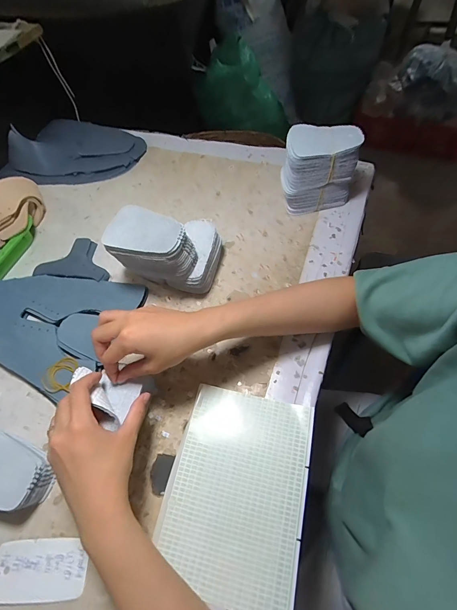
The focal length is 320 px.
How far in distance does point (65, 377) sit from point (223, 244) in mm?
308

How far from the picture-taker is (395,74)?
155.5 centimetres

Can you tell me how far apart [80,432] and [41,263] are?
14.90 inches

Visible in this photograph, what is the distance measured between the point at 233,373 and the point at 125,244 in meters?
0.216

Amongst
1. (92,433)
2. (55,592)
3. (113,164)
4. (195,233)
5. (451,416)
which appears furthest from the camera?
(113,164)

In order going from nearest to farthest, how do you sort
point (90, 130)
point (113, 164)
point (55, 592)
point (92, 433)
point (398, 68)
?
point (92, 433), point (55, 592), point (113, 164), point (90, 130), point (398, 68)

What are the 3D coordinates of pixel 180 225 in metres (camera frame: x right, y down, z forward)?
(-0.060, -0.101, 0.409)

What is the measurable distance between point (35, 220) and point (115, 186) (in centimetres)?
16.0

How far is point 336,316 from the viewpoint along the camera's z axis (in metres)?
0.391

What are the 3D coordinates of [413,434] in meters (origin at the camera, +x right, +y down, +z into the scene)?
(0.149, 0.104, 0.260)

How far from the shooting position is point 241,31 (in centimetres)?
174.5

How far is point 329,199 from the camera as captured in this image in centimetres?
52.9

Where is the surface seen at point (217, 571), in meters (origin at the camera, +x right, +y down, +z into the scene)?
(-0.012, 0.269, 0.325)

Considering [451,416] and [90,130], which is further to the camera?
[90,130]

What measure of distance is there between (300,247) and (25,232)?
18.46 inches

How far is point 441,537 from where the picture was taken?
21.6cm

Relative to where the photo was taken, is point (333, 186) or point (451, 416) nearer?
point (451, 416)

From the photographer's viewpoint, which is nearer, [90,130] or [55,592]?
[55,592]

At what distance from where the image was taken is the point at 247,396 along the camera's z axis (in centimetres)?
40.6

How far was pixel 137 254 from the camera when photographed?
1.327ft

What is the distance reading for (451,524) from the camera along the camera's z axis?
21.5 centimetres

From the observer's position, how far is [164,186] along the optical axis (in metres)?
0.625

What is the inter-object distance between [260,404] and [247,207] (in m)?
0.341
